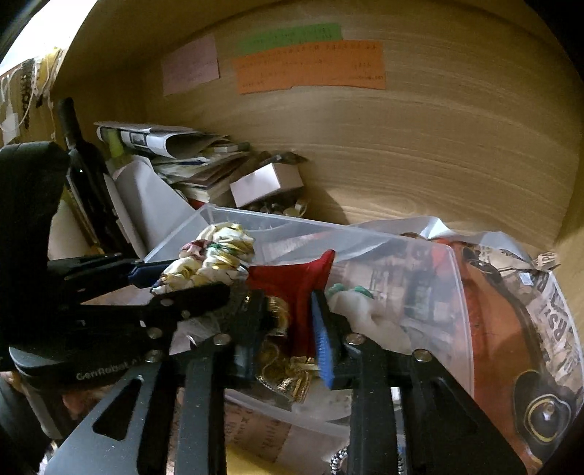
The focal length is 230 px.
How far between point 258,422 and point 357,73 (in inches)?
13.84

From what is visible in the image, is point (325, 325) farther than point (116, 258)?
No

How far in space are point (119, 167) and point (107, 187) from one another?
40 mm

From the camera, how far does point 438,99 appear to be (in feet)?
0.561

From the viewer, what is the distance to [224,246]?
0.529 feet

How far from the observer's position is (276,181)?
256 millimetres

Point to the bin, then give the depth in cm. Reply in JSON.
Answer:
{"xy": [365, 238], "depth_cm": 19.4}

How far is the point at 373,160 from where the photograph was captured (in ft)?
0.842

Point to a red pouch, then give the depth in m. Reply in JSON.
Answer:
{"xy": [296, 281], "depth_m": 0.143}

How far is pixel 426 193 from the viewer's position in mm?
245

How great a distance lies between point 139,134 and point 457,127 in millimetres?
392

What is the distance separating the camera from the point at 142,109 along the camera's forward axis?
34.8cm

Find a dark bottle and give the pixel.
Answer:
(84, 175)

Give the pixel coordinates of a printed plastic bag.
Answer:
(511, 329)

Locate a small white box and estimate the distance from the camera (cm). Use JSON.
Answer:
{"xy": [263, 183], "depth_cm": 26.4}

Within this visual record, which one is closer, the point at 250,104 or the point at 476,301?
the point at 476,301

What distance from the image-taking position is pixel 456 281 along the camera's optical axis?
0.433 feet

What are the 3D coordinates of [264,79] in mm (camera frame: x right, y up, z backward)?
(-31, 221, -248)

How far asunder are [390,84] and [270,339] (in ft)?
0.896

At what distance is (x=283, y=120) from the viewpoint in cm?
27.6

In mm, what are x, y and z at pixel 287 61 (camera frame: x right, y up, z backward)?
(1, 230, -219)

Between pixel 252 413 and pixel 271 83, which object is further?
pixel 271 83
